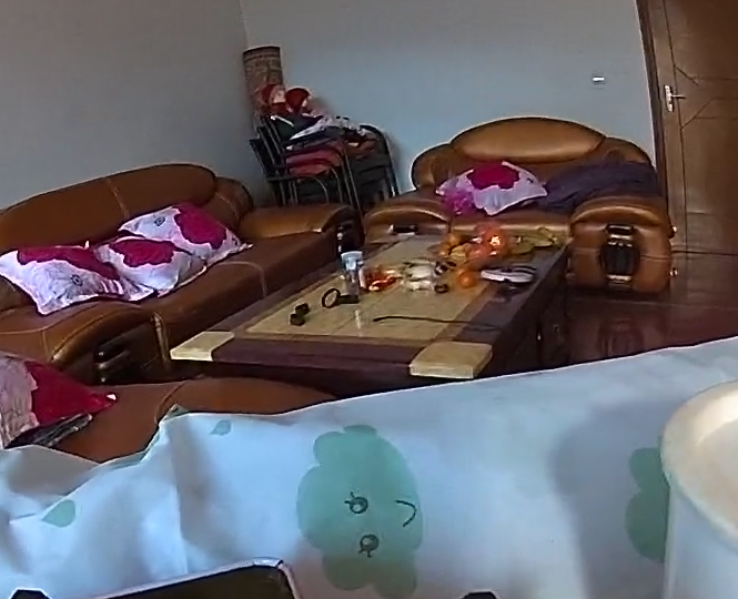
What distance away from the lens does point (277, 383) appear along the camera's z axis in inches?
59.43

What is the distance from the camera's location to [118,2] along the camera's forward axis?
3.416 meters

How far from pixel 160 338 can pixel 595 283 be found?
197.1 cm

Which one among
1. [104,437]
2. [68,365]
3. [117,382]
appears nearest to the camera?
[104,437]

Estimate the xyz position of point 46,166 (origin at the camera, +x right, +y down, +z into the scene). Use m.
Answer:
(-1.489, -0.680, 2.944)

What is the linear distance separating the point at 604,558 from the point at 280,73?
4.639 m

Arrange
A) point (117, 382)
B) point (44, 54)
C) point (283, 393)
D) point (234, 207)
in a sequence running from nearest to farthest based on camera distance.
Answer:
point (283, 393) < point (117, 382) < point (44, 54) < point (234, 207)

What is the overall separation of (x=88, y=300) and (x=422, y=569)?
2.217 m

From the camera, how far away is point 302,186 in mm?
4101

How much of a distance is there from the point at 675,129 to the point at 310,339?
321.2 centimetres

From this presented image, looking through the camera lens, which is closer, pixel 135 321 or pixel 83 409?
pixel 83 409

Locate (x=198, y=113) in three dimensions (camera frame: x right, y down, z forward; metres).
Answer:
(-1.000, -1.165, 3.997)

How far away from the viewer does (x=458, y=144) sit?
3.915m

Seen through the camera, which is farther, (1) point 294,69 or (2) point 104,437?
(1) point 294,69

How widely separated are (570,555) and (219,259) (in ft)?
9.345

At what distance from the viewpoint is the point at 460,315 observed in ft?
5.389

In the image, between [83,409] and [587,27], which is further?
[587,27]

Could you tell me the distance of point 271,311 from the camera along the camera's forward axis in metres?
1.891

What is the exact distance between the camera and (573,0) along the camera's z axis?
12.363 feet

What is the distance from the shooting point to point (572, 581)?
220 mm

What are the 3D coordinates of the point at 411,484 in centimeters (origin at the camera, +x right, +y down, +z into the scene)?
(1.6, 6.6, 24.1)

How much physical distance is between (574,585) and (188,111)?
13.365 ft

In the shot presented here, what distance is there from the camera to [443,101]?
13.743 feet
